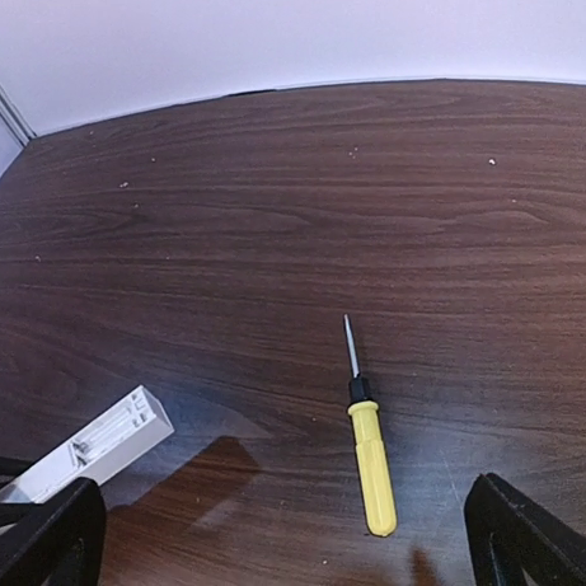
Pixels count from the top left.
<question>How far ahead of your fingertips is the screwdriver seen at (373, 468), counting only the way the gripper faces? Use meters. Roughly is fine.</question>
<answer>0.10 meters</answer>
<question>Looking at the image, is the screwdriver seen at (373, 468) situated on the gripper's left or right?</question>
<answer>right</answer>
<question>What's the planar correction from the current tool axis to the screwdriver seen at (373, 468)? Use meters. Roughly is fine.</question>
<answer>right by 0.05 meters and down by 0.10 meters</answer>
